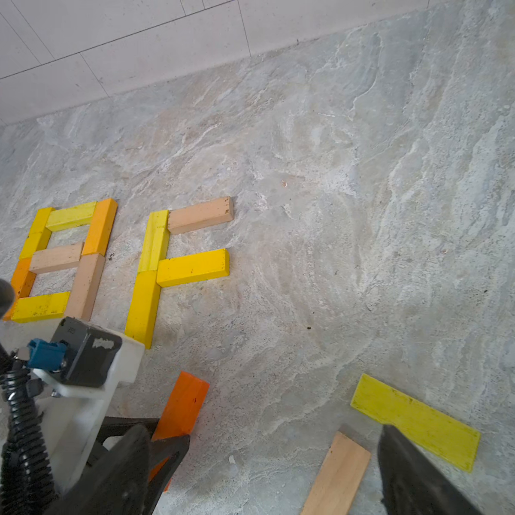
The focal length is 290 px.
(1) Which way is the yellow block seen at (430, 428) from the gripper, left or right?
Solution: right
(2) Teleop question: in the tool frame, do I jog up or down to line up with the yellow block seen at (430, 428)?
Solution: down
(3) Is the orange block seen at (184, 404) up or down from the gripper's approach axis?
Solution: down
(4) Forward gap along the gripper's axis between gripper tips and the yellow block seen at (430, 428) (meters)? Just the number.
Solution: 0.090
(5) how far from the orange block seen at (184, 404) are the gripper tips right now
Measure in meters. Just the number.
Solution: 0.216
